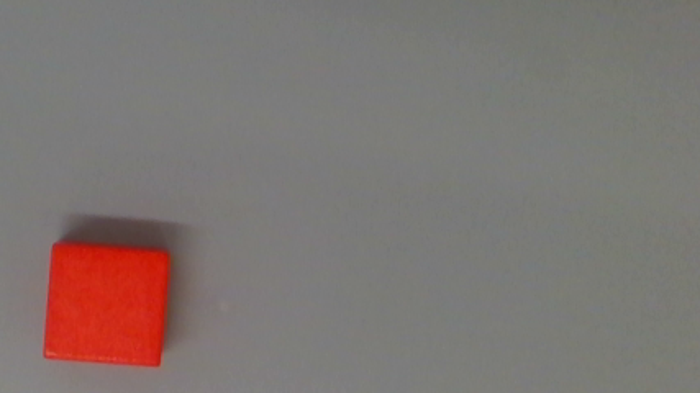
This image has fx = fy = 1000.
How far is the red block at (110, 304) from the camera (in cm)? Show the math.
True size ≈ 4.3 cm
Edges: (49, 299), (165, 309)
Apparent size = √((165 − 49)² + (309 − 299)²) = 116 px
Depth = focal length × true size / apparent size = 1000 × 4.3 / 116 = 37.1 cm
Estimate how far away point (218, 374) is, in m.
0.398
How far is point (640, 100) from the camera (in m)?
0.397
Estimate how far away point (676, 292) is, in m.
0.403
